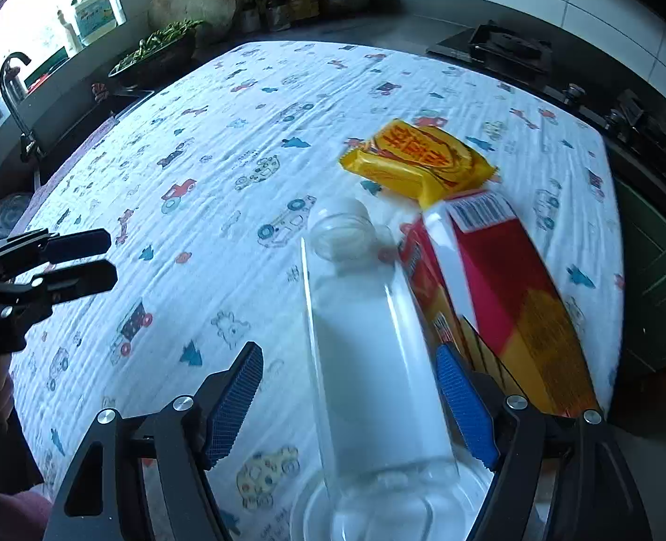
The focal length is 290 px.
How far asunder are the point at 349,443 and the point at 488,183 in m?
0.230

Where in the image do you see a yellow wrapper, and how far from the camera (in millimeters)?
(418,158), 193 millimeters

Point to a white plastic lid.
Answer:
[310,519]

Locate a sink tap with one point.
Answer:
[4,81]

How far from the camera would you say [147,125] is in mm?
356

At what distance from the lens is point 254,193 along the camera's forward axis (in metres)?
0.235

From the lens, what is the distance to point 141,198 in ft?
0.847

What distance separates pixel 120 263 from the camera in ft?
0.708

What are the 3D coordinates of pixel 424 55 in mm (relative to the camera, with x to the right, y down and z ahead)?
(171, -416, 423)

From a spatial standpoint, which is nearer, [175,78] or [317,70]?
[317,70]

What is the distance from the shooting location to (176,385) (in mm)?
160

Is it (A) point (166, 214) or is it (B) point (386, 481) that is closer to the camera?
(B) point (386, 481)

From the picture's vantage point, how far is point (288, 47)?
0.458m

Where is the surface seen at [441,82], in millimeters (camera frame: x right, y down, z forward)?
(149, -266, 324)

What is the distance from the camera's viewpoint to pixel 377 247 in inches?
7.44

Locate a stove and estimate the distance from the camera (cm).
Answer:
[508, 50], 43.2 cm

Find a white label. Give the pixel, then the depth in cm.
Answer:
(371, 351), 15.9 cm

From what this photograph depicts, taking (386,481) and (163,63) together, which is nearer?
(386,481)

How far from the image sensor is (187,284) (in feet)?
0.646

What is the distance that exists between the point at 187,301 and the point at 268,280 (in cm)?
6.3

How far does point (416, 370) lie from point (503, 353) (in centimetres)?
6.1

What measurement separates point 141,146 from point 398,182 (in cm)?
36.7
